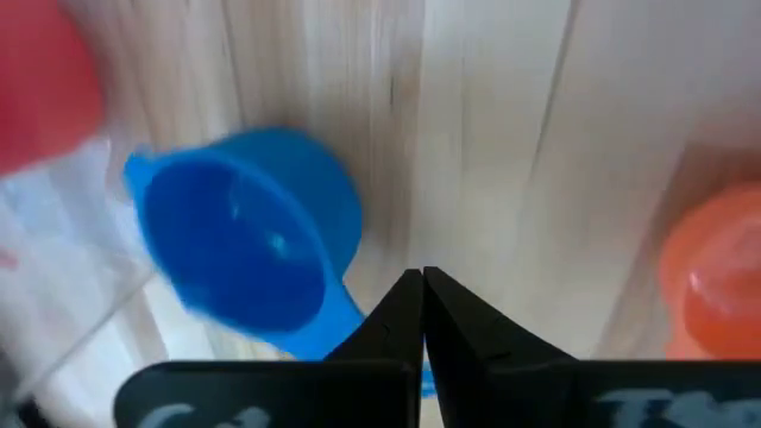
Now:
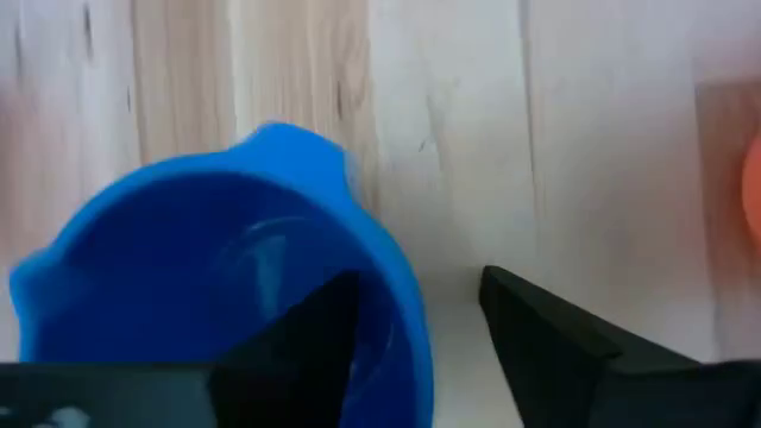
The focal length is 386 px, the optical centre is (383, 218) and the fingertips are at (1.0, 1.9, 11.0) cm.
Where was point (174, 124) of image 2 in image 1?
[260, 69]
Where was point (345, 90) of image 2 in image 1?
[397, 83]
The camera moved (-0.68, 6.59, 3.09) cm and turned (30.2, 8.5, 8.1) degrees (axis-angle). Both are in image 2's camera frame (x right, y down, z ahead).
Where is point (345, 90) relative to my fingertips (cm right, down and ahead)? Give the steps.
In image 1: (397, 83)
Lens distortion: small
Without the rotation = (397, 83) rotated by (-30.2, -8.5, -8.1) degrees = (335, 296)
Parallax in y = 296 - 90 = 206 px
Pixels from centre = 296 - 218 = 78 px
Depth = (focal length · move down - pixels from centre · move ahead) / parallax = (386 · 6.59 - 78 · 3.09) / 206 = (2543.74 - 241.02) / 206 = 2302.72 / 206 = 11.2 cm
Right of the camera = (x - centre x) · depth / focal length = (345 - 383) · 11.2 / 386 = -1.1 cm
Down from the camera = (y - centre y) · depth / focal length = (90 - 218) · 11.2 / 386 = -3.7 cm
Offset = (right, down, depth) - fingertips = (-1.1, -3.7, 11.2) - (1.0, 1.9, 11.0) = (-2.1, -5.6, 0.2) cm
Between the fingers? no
